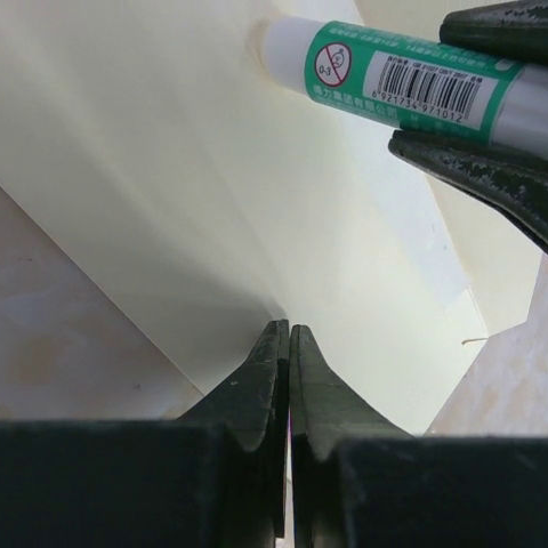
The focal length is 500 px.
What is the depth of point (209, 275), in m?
0.136
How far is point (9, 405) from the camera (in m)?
0.112
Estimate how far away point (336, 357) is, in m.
0.172
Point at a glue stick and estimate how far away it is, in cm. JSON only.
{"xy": [418, 85], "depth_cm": 9.9}
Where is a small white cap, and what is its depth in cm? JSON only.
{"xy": [290, 33], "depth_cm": 12.0}
